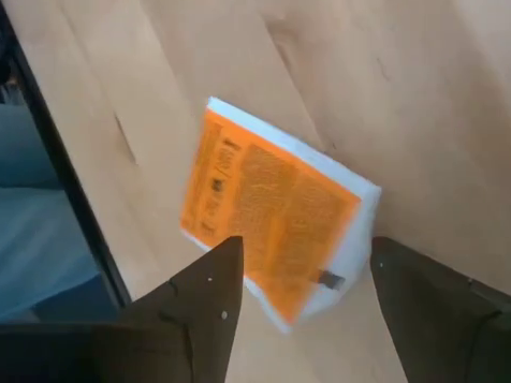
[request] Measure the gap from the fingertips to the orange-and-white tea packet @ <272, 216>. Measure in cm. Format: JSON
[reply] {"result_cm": 2.2}
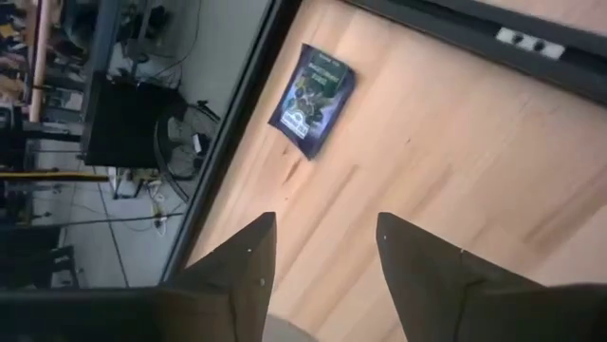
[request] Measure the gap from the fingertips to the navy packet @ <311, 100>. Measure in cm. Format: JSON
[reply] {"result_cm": 15.7}
